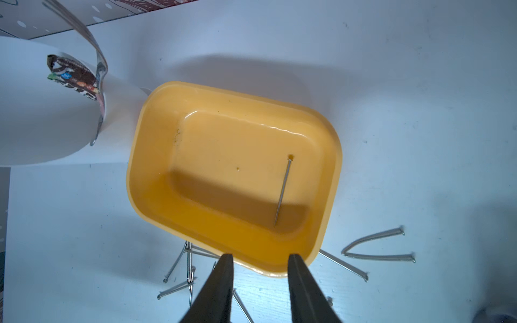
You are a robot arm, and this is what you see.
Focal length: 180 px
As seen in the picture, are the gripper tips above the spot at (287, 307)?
yes
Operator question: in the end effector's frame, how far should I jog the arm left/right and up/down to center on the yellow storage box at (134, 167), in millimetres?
left 156 millimeters, down 20 millimeters
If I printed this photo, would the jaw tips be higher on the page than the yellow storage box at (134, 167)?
no
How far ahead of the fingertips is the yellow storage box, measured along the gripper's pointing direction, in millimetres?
132 millimeters
